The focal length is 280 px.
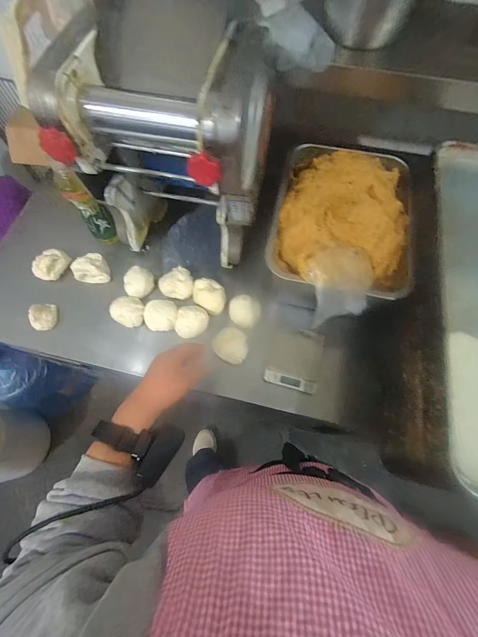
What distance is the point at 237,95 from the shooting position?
1.127 ft

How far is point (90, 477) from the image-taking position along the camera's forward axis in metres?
0.312

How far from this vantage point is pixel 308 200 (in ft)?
1.732

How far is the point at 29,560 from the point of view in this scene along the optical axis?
0.253m

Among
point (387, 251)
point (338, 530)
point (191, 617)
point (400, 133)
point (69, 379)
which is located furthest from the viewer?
point (69, 379)

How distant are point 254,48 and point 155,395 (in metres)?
0.498

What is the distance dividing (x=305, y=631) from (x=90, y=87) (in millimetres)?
608

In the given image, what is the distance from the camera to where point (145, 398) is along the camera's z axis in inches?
14.80

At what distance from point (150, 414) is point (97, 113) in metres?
0.430

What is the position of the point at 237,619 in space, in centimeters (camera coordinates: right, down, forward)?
(-0.1, 16.7, 15.5)

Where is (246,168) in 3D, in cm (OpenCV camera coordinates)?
(1.1, -21.5, 40.1)

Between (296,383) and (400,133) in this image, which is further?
(400,133)

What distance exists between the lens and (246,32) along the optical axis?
0.395 metres

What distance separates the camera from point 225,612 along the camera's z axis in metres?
0.158

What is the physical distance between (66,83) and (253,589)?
0.560 metres

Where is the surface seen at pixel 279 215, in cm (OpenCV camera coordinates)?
(7.8, -20.0, 54.5)

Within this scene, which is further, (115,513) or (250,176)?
(250,176)

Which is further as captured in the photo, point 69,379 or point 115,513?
point 69,379

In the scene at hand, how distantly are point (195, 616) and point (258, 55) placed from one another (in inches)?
23.03

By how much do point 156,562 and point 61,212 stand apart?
1.003m

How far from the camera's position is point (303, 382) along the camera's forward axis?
55.0 cm

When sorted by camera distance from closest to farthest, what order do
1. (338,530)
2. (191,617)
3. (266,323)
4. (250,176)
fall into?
(191,617), (338,530), (250,176), (266,323)

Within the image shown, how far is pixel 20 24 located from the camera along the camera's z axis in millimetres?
475
